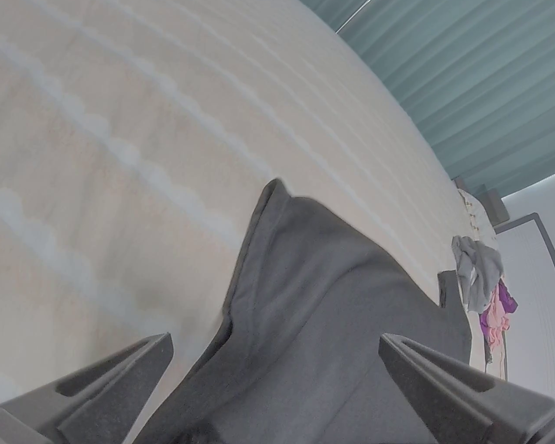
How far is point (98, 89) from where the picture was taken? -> Roughly 13.3 cm.
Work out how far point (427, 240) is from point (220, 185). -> Roughly 44.3 cm.
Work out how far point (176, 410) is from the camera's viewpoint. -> Roughly 9.0 cm.
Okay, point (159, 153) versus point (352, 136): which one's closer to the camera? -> Point (159, 153).
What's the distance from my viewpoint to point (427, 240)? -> Roughly 42.1 cm.
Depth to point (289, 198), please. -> Roughly 19.7 cm.
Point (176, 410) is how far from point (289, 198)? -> Roughly 17.3 cm.
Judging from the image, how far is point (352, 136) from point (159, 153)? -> Roughly 32.1 cm.
